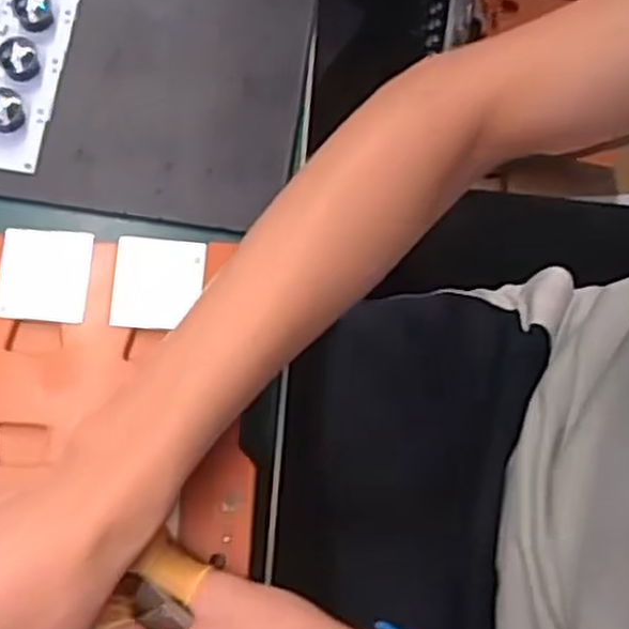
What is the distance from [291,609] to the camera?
1.236 feet

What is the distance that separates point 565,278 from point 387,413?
16.4 centimetres

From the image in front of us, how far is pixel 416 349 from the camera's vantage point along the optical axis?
631 millimetres

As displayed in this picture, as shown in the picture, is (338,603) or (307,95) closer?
(307,95)

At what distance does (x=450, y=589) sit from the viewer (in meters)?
0.576

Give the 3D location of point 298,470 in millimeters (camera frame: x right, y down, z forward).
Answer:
(-12, 110, 605)

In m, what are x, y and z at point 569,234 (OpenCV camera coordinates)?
(0.250, -0.079, 0.848)

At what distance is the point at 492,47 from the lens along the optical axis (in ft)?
1.302

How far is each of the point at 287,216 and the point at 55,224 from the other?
0.541 feet

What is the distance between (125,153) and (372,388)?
0.831 ft

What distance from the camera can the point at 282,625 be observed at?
0.370 meters

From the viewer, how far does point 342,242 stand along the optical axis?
0.375 metres

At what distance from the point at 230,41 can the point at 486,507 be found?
35.7 centimetres

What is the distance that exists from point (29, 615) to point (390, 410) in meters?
0.342

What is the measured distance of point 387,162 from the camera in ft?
1.249

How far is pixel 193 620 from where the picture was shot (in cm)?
37.3

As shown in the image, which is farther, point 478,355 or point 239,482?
point 478,355

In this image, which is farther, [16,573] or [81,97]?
[81,97]

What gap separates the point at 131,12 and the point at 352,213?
0.227 m

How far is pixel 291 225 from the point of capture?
378mm

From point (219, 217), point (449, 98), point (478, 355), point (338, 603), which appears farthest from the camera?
point (478, 355)

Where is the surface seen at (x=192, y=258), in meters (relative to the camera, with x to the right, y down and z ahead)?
(-0.064, -0.029, 0.440)

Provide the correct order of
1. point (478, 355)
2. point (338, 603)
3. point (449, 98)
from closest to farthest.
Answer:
point (449, 98)
point (338, 603)
point (478, 355)
